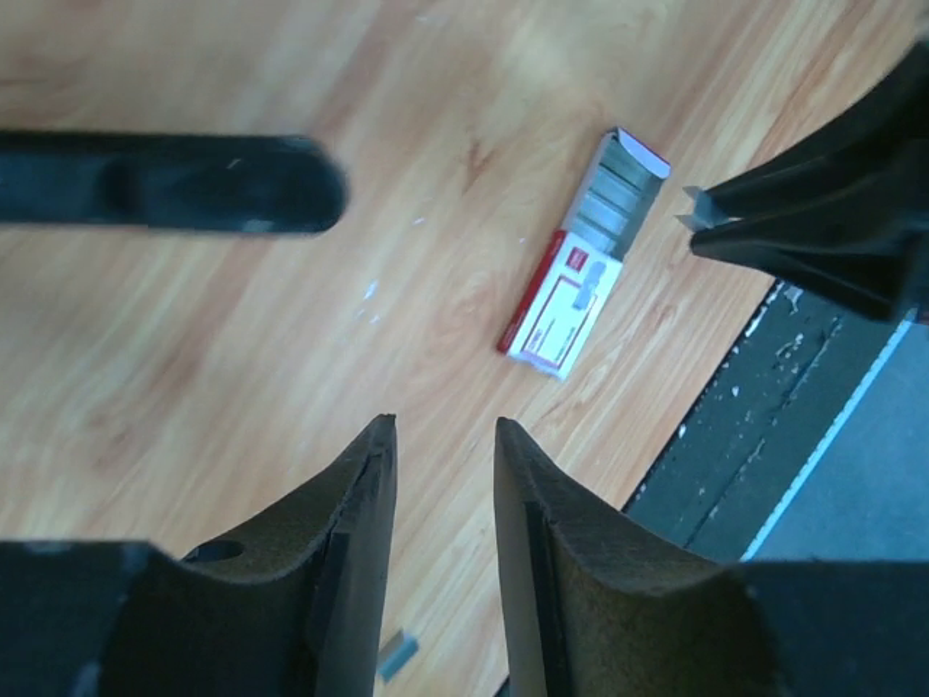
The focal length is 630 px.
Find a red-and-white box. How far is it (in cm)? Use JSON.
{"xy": [572, 282], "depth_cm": 31.1}
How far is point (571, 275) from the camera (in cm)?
30.9
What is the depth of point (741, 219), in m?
0.235
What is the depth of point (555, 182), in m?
0.304
